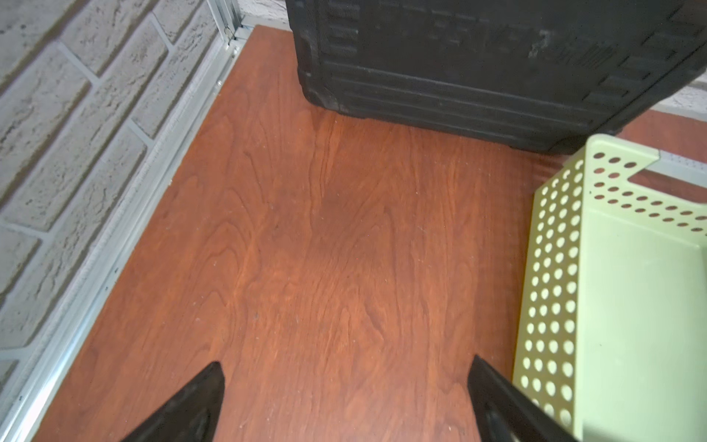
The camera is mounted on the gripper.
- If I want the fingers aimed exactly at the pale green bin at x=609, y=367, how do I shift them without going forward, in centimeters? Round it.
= right by 26 / down by 14
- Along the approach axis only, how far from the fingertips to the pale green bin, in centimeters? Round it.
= 10
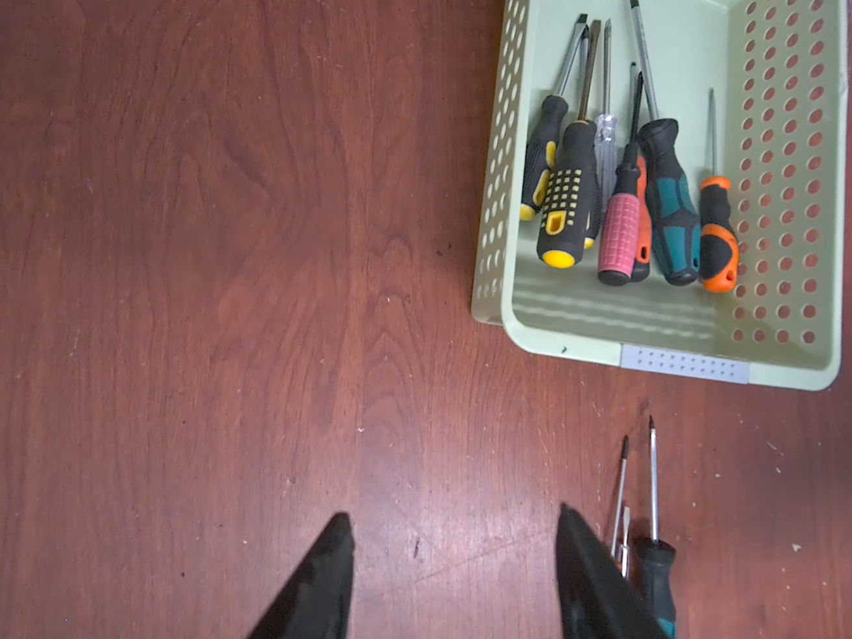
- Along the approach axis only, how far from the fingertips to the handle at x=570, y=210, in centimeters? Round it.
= 19
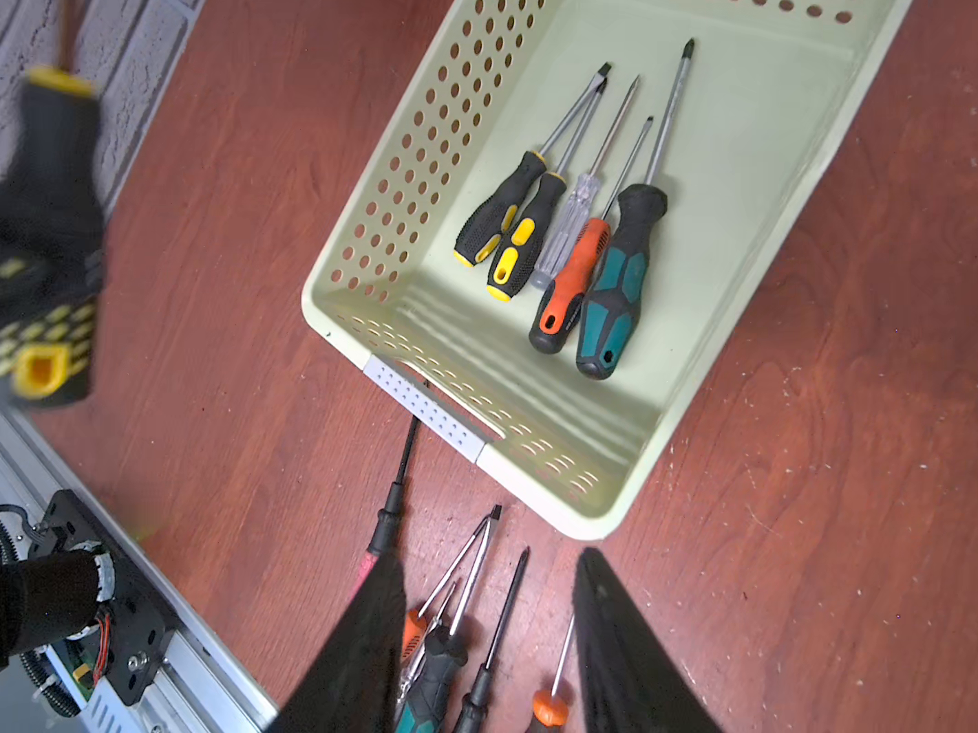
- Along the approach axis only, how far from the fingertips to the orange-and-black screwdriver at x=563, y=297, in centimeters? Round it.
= 19
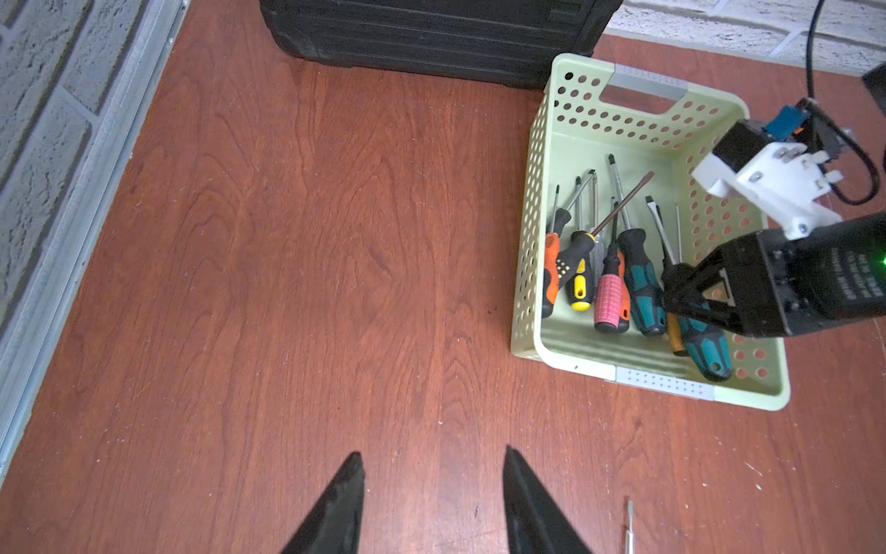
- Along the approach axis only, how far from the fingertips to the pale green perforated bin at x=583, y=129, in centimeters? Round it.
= 37
